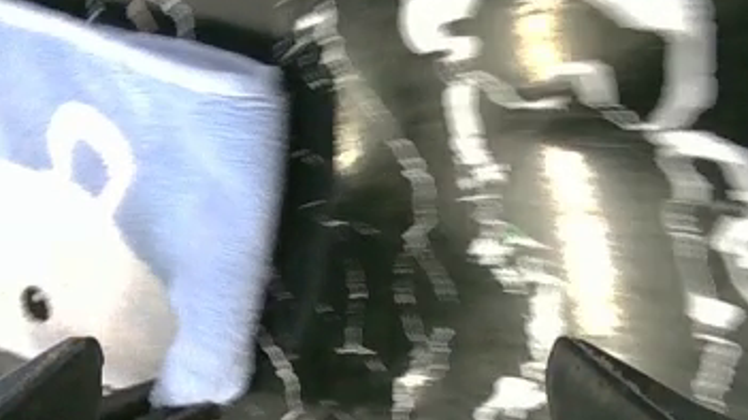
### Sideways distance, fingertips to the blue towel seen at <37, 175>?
That's 96 millimeters left.

